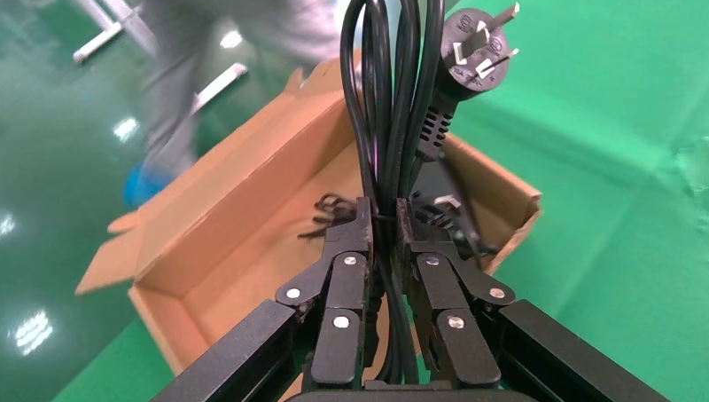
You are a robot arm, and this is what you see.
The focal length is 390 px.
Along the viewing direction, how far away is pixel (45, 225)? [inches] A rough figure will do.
59 in
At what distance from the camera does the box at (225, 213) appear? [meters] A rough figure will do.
0.32 m
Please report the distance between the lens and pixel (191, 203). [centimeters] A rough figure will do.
35 cm
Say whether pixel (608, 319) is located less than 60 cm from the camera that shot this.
yep
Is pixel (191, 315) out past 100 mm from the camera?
yep
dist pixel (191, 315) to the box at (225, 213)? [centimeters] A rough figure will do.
9 cm
